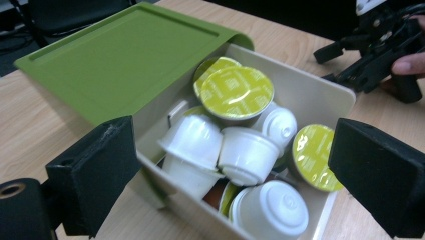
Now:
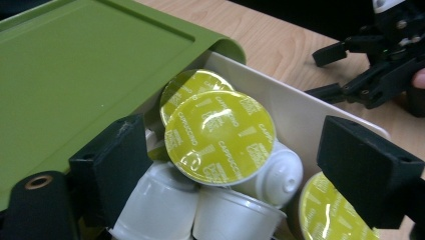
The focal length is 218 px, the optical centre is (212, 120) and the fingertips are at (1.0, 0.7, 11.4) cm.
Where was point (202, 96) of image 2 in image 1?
[224, 70]
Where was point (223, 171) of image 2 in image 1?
[239, 111]
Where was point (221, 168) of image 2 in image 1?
[238, 109]
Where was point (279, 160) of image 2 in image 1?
[278, 115]
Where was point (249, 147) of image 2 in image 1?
[256, 98]
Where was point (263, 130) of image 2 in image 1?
[265, 88]
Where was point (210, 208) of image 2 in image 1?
[231, 143]
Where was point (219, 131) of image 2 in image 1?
[236, 89]
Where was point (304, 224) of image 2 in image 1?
[296, 157]
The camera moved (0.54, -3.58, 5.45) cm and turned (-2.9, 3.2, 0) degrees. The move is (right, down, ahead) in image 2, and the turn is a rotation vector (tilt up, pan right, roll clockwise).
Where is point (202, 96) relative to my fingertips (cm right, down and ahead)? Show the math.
In image 1: (224, 70)
Lens distortion: small
Without the rotation = (224, 70) rotated by (2.9, -3.2, 0) degrees = (212, 58)
Shift in y = 58 − 96 = -38 px
Pixels from centre = 58 − 120 = -62 px
Depth = (focal length × move down − pixels from centre × move ahead) / shift = (218 × (-3.58) − (-62) × 5.45) / (-38) = (-780.44 − (-337.9)) / (-38) = -442.54 / (-38) = 11.6 cm
Right of the camera = (x − centre x) × depth / focal length = (202 − 212) × 11.6 / 218 = -0.5 cm
Down from the camera = (y − centre y) × depth / focal length = (96 − 120) × 11.6 / 218 = -1.3 cm
Offset = (right, down, depth) − fingertips = (-0.5, -1.3, 11.6) − (1.0, 0.7, 11.4) = (-1.5, -2.0, 0.2) cm
Between the fingers? no
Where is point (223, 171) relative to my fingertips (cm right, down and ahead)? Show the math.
In image 1: (239, 111)
Lens distortion: small
Without the rotation = (239, 111) rotated by (2.9, -3.2, 0) degrees = (227, 100)
Shift in y = 100 − 171 = -71 px
Pixels from centre = 100 − 120 = -20 px
Depth = (focal length × move down − pixels from centre × move ahead) / shift = (218 × (-3.58) − (-20) × 5.45) / (-71) = (-780.44 − (-109)) / (-71) = -671.44 / (-71) = 9.5 cm
Right of the camera = (x − centre x) × depth / focal length = (223 − 212) × 9.5 / 218 = 0.5 cm
Down from the camera = (y − centre y) × depth / focal length = (171 − 120) × 9.5 / 218 = 2.2 cm
Offset = (right, down, depth) − fingertips = (0.5, 2.2, 9.5) − (1.0, 0.7, 11.4) = (-0.5, 1.5, -1.9) cm
Between the fingers? yes
